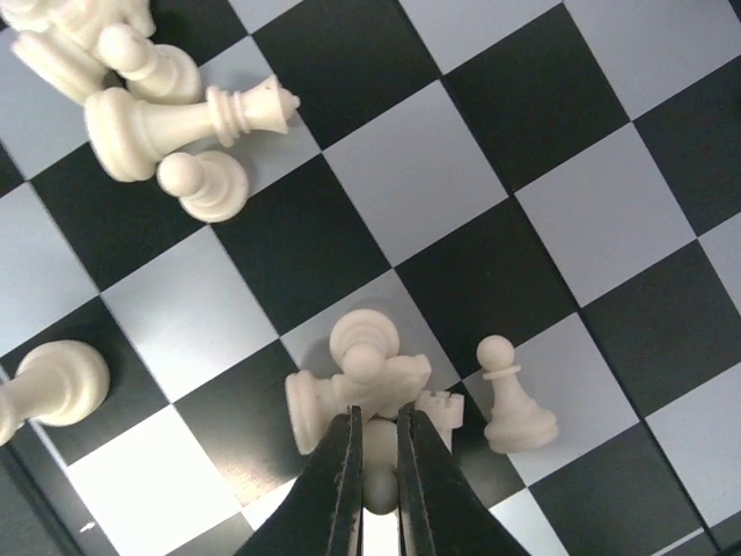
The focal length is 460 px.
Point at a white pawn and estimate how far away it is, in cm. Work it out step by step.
Position in the image: (521, 425)
Edges: (504, 338), (525, 450)
Size in pixels = sqrt((525 - 504)**2 + (450 - 338)**2) = 114 px
Actual size ~ 2.4 cm
Distance from the camera = focal length * actual size / size in pixels = 460 * 2.4 / 114 = 9.7 cm
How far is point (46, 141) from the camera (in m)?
0.10
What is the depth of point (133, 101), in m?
0.09
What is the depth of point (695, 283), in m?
0.11
